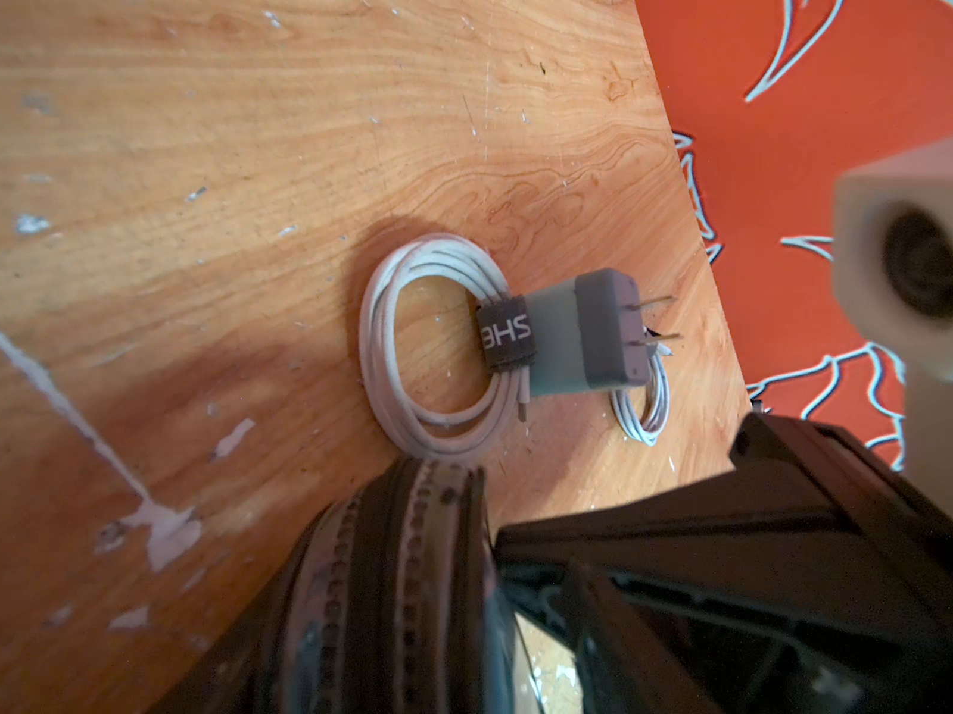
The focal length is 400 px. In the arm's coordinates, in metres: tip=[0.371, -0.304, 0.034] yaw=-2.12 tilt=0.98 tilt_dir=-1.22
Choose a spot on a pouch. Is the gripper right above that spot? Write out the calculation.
Pouch: pixel (402, 588)
Spot straight below the gripper: (437, 571)
Gap right in the image ~ -0.025 m
Gap up in the image ~ 0.005 m (as if seen from straight overhead; perspective puts the point's pixel below the landing spot)
Image right, in the arm's axes = (cos(yaw), sin(yaw)) = (cos(-2.12), sin(-2.12)) = (-0.522, -0.853)
Image up, in the arm's axes = (-sin(yaw), cos(yaw)) = (0.853, -0.522)
Move = gap right * image right + gap up * image up = -0.025 * (-0.522, -0.853) + 0.005 * (0.853, -0.522) = (0.017, 0.019) m
Target = tip + move = (0.371, -0.304) + (0.017, 0.019) = (0.388, -0.285) m
Length of the move = sqrt(0.017**2 + 0.019**2) = 0.025 m
Lined up (within 0.02 m)? 0.025 >= 0.02, so no
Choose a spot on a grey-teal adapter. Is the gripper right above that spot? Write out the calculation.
Grey-teal adapter: pixel (589, 333)
Spot straight below the gripper: (437, 571)
Gap right in the image ~ 0.064 m
Gap up in the image ~ 0.064 m
Image right, in the arm's axes = (cos(yaw), sin(yaw)) = (cos(-2.12), sin(-2.12)) = (-0.522, -0.853)
Image up, in the arm's axes = (-sin(yaw), cos(yaw)) = (0.853, -0.522)
Move = gap right * image right + gap up * image up = 0.064 * (-0.522, -0.853) + 0.064 * (0.853, -0.522) = (0.021, -0.088) m
Target = tip + move = (0.371, -0.304) + (0.021, -0.088) = (0.392, -0.392) m
Length of the move = sqrt(0.021**2 + (-0.088)**2) = 0.090 m
Lined up (within 0.02 m)? 0.090 >= 0.02, so no
